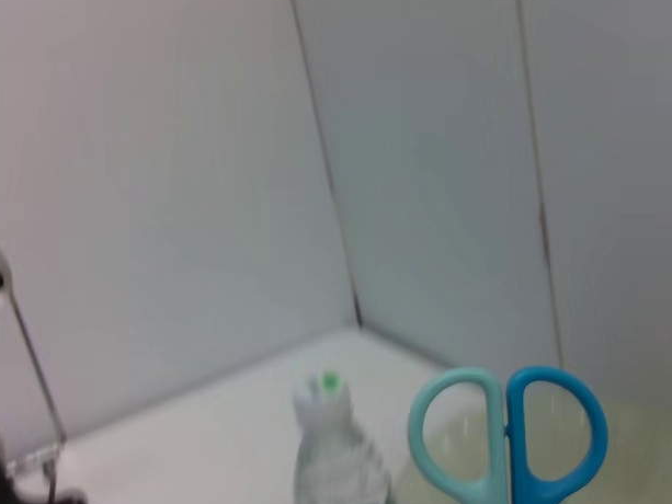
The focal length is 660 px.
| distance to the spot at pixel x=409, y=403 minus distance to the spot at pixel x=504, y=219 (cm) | 11.0 |
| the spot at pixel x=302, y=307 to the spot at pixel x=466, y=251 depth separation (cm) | 25.0 |
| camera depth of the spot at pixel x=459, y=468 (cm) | 52.0 |
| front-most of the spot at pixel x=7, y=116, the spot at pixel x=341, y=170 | spot at pixel x=7, y=116 |
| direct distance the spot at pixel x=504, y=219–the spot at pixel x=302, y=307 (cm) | 38.6 |
